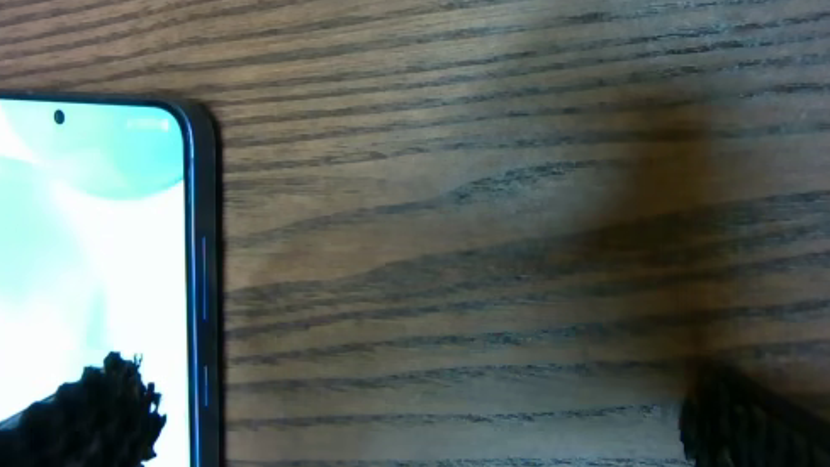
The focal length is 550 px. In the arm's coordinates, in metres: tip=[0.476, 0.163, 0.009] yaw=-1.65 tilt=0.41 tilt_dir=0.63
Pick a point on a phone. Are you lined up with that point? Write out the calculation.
Phone: at (87, 168)
Going straight down, the gripper lands at: (457, 354)
Offset right in the picture ≈ -0.085 m
Offset up in the picture ≈ 0.036 m
Picture right, in the arm's axes = (cos(yaw), sin(yaw)) = (cos(-1.65), sin(-1.65)) = (-0.079, -0.997)
Picture up, in the arm's axes = (-sin(yaw), cos(yaw)) = (0.997, -0.079)
Move = offset right × picture right + offset up × picture up = -0.085 × (-0.079, -0.997) + 0.036 × (0.997, -0.079) = (0.043, 0.082) m
Target = tip + move = (0.476, 0.163) + (0.043, 0.082) = (0.519, 0.245) m
Length of the move = √(0.043² + 0.082²) = 0.093 m
Lined up (within 0.02 m)? 0.093 ≥ 0.02, so no
